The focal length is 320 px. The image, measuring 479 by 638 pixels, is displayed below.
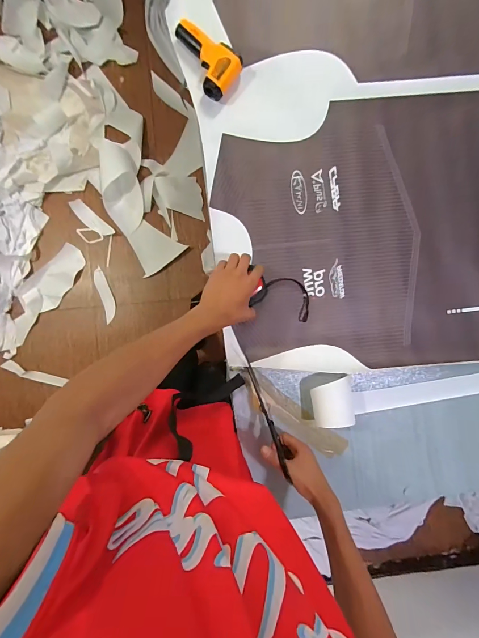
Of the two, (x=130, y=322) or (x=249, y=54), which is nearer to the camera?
(x=249, y=54)

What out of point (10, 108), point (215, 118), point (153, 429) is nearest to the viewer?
point (153, 429)

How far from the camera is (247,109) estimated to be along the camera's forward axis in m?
0.64

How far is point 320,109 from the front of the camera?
635mm

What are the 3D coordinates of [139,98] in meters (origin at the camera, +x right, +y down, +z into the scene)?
(-0.414, -0.918, 1.316)

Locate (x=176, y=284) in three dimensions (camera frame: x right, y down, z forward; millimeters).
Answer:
(-264, -143, 1321)

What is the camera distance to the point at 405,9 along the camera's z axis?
62.7cm

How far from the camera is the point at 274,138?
2.098 ft

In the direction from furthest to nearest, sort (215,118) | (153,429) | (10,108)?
(10,108) → (215,118) → (153,429)

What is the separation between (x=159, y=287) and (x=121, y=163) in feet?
1.72

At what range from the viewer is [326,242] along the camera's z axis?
639mm

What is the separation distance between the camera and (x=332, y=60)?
24.89 inches

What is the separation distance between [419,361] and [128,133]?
1343 millimetres

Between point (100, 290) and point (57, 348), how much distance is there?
0.29 meters

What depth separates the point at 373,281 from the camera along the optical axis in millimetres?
637

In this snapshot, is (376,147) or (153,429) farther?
(376,147)

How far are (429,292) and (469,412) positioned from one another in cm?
25.0

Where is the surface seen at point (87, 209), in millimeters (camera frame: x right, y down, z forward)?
(-626, -453, 1306)

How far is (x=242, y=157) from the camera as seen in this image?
2.080 ft

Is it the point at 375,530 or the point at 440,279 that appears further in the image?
the point at 375,530

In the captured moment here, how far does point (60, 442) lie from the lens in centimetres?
24.2

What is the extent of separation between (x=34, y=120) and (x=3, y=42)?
0.34 metres

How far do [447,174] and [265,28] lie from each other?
0.48 m
